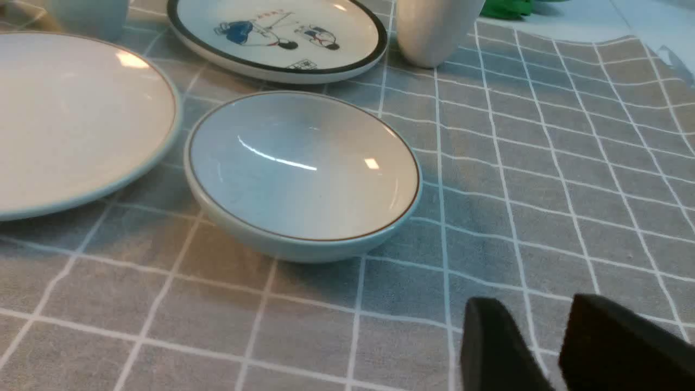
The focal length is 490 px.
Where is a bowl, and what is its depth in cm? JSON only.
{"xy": [304, 174], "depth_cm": 31.5}
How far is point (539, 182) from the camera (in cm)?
37.6
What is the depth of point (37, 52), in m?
0.336
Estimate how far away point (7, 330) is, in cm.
21.5
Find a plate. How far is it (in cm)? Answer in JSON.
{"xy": [70, 119], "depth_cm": 30.5}
